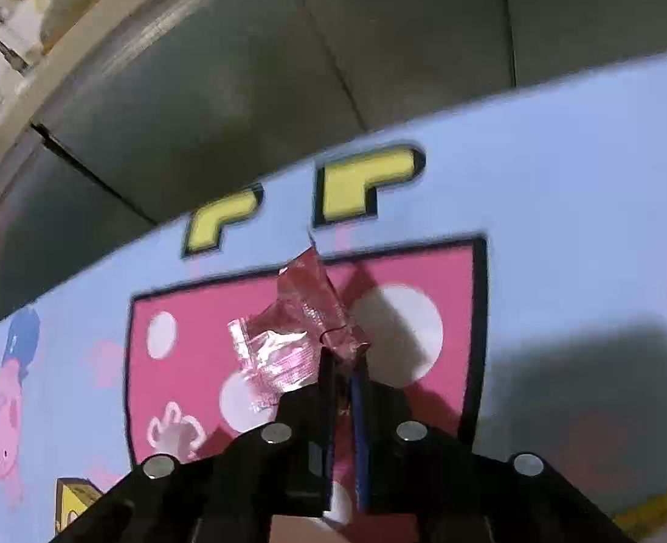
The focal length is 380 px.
Question: Checking: how far is pixel [267, 349] from my camera right now?
Answer: 0.137 m

Question: Quick one: depth of pixel [239, 17]?
Answer: 0.394 m

Question: Give the depth of the crinkled pink foil wrapper seen at [296, 339] relative to the camera.
Answer: 0.132 m

Question: dist pixel [629, 414] to the crinkled pink foil wrapper seen at [296, 339]?
Answer: 0.130 m

Question: Which is the closer of the two, pixel [137, 137] or pixel [629, 414]?
Answer: pixel [629, 414]

